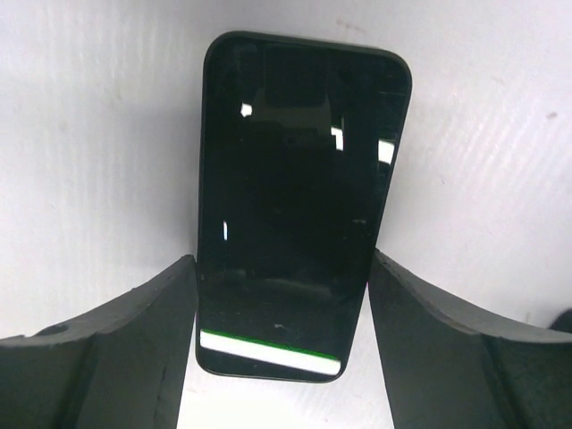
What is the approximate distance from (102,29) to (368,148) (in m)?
0.101

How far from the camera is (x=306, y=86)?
11.9 cm

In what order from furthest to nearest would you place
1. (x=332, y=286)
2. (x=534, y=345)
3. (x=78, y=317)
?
(x=332, y=286)
(x=78, y=317)
(x=534, y=345)

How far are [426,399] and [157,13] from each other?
14.0cm

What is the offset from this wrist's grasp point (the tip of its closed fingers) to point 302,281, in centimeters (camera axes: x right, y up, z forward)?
(0.8, -0.9, -0.2)

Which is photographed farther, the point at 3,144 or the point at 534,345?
the point at 3,144

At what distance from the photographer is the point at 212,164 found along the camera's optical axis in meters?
0.129

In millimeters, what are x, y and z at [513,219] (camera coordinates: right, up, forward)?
(99, 0, 151)

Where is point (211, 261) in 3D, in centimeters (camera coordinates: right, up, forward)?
(-3.1, -1.7, 14.4)

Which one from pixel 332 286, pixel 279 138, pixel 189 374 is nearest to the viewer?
pixel 279 138

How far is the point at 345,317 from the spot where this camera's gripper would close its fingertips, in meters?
0.038

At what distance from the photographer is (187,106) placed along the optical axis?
0.128 m

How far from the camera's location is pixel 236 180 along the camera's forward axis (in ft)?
0.430

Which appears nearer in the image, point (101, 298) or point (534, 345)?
point (534, 345)

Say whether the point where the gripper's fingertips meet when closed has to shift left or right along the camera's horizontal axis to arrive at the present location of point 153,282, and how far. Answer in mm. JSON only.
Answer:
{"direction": "left", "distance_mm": 41}

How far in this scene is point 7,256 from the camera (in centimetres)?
15.2

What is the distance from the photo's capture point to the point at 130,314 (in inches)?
3.37

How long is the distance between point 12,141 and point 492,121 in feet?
0.604

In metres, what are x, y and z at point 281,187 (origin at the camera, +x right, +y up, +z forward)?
(-0.002, 0.012, 0.132)

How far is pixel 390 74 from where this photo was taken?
11.9 centimetres

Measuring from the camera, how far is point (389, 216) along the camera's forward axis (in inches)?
5.86

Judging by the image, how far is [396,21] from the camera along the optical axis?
0.388 ft

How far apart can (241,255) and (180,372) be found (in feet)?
0.159

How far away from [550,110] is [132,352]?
6.43 inches

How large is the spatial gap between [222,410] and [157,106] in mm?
167

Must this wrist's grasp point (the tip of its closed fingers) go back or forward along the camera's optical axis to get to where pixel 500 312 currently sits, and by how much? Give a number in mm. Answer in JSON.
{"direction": "forward", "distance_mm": 23}

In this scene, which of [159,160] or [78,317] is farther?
[159,160]
